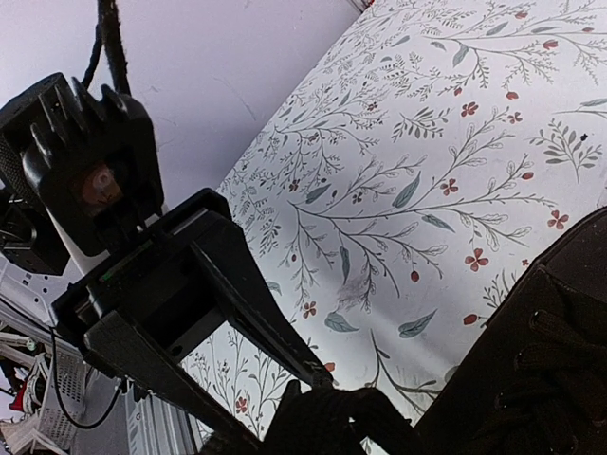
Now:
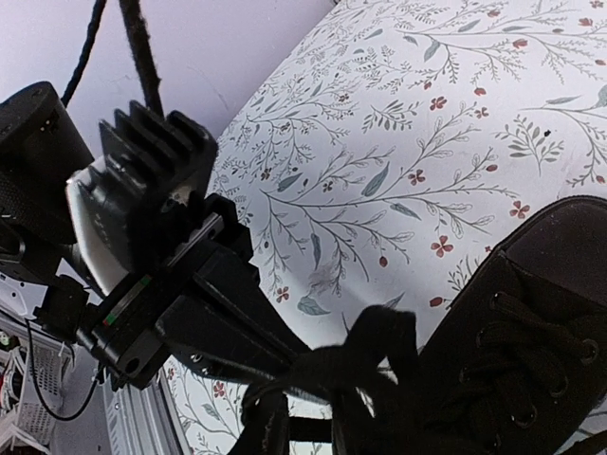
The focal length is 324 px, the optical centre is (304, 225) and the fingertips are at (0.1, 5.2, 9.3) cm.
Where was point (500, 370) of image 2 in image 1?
[539, 396]
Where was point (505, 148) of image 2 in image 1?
[540, 154]
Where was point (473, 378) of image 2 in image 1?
[509, 405]
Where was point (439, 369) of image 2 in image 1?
[472, 394]
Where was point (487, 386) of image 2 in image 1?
[524, 414]
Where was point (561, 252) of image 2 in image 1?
[605, 266]
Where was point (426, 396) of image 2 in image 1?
[457, 424]
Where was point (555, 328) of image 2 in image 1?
[600, 350]
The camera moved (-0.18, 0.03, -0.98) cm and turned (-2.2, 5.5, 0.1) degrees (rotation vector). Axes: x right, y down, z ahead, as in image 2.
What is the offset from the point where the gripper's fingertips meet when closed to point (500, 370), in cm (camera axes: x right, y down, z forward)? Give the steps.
Match in image 1: (539, 396)
Lens distortion: too large to triangulate
Depth by eye ≈ 9.6 cm
Right of the camera ≈ 7.2 cm
Down from the camera ≈ 5.3 cm
From the fingertips = (right, down, depth) - fingertips = (7.2, 5.3, 9.6) - (0.1, 5.2, 9.3) = (7.1, 0.1, 0.3) cm
Between the fingers? no
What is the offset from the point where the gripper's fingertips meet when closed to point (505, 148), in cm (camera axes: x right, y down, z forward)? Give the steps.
Match in image 1: (540, 154)
Lens distortion: too large to triangulate
Depth by eye ≈ 18.9 cm
Right of the camera ≈ 13.8 cm
Down from the camera ≈ -5.3 cm
From the fingertips = (right, down, depth) - fingertips = (13.8, -5.3, 18.9) - (0.1, 5.2, 9.3) = (13.7, -10.5, 9.6) cm
Between the fingers? no
